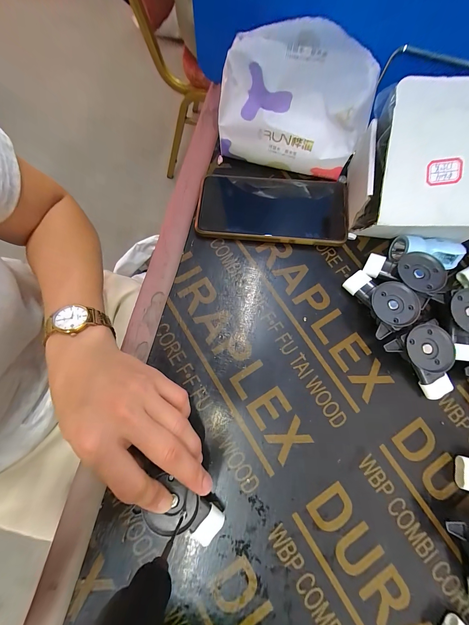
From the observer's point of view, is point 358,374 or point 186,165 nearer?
point 358,374

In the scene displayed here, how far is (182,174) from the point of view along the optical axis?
1.031 feet

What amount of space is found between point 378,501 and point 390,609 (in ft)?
0.240

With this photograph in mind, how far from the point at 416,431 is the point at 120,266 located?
618mm

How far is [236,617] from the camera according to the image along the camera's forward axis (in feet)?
0.592

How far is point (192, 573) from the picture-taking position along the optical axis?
0.187m

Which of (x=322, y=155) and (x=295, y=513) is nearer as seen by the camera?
(x=295, y=513)

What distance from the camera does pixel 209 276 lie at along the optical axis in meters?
0.248

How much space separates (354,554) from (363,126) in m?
0.385

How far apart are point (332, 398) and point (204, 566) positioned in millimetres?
174

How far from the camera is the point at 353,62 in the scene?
20.5 centimetres

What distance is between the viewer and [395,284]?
0.716ft

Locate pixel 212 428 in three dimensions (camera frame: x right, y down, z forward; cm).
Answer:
(-2.1, 10.7, 21.3)

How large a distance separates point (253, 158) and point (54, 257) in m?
0.241

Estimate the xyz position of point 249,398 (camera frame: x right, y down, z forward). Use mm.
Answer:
(14, 82, 220)

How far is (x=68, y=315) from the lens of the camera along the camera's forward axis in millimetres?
200

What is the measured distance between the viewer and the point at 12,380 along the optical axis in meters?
0.258

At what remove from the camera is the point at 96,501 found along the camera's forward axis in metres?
0.196

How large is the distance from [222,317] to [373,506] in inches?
8.40

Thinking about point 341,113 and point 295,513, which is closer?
point 295,513

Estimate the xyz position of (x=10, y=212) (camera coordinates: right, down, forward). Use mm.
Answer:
(-210, -94, 217)
